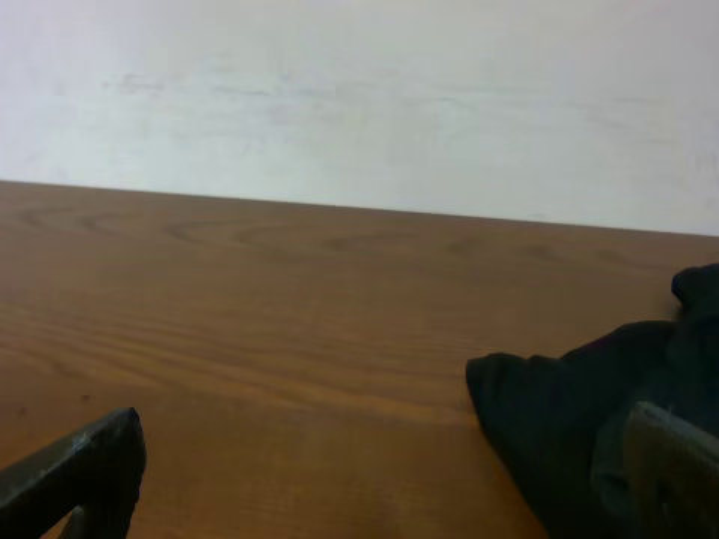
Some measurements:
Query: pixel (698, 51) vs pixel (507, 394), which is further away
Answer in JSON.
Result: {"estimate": "pixel (698, 51)"}
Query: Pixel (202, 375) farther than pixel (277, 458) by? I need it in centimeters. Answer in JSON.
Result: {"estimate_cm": 6.4}
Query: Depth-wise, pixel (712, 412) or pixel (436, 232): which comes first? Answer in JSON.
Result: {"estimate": "pixel (712, 412)"}
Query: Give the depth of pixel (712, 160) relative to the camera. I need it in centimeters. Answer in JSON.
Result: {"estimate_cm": 52.1}
